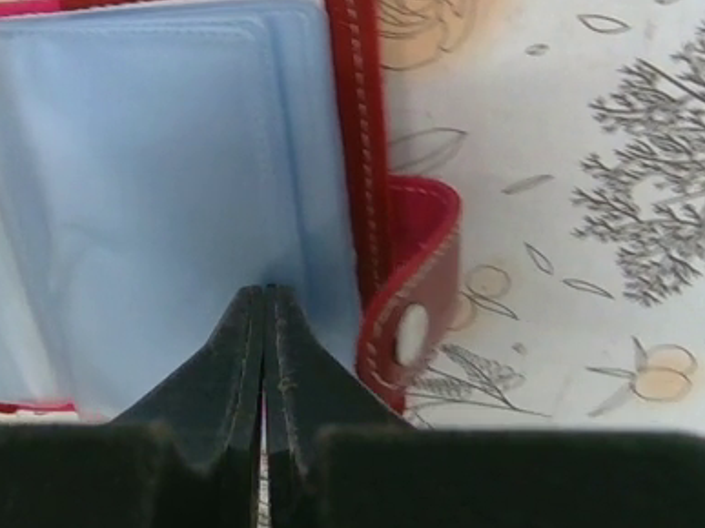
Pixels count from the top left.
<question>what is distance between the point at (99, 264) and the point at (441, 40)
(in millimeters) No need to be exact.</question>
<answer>87 mm.</answer>
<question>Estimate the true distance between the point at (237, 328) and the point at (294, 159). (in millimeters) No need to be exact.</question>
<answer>36 mm.</answer>
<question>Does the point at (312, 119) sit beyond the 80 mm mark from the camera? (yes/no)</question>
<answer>Yes.</answer>
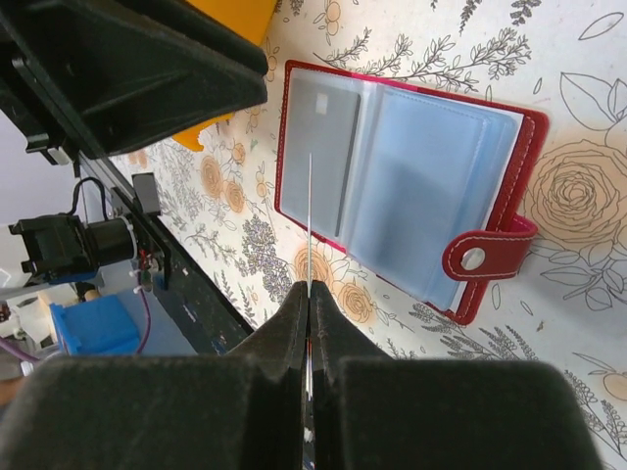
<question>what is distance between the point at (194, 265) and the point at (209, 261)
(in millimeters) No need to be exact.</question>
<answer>50 mm.</answer>
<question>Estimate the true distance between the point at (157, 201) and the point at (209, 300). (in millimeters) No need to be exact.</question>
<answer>145 mm.</answer>
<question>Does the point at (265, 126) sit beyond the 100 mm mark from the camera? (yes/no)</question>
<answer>Yes.</answer>
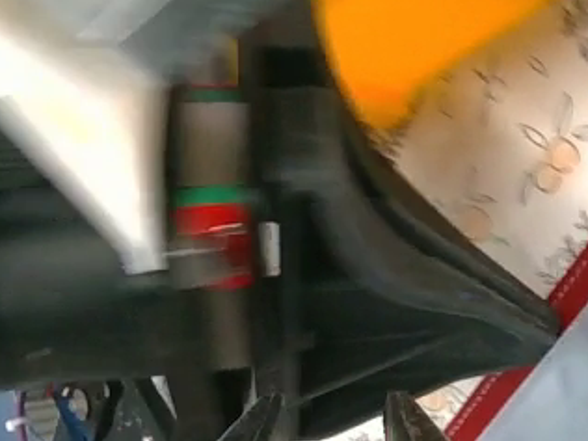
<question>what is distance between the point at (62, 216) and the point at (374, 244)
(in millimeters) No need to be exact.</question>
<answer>59 mm.</answer>
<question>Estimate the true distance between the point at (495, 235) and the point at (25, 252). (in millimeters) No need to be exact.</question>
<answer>142 mm.</answer>
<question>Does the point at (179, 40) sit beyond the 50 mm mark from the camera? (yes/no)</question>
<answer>Yes.</answer>
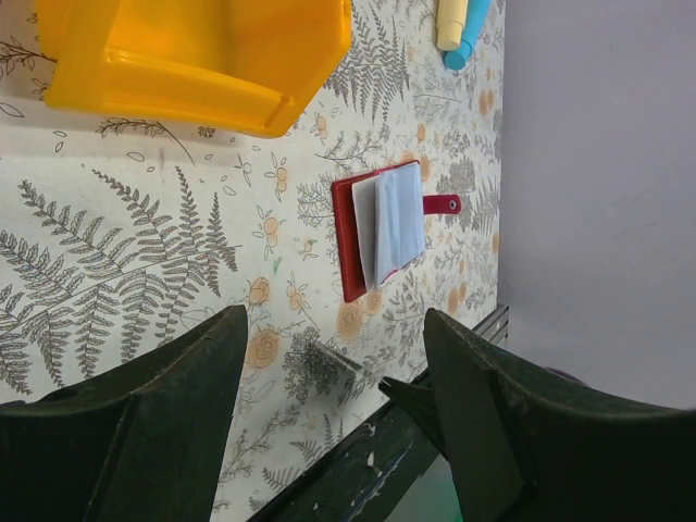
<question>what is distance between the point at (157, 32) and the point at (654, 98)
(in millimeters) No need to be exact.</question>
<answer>745 mm.</answer>
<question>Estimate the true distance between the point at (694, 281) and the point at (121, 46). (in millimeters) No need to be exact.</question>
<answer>815 mm.</answer>
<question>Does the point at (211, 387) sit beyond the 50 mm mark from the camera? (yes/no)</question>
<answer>Yes.</answer>
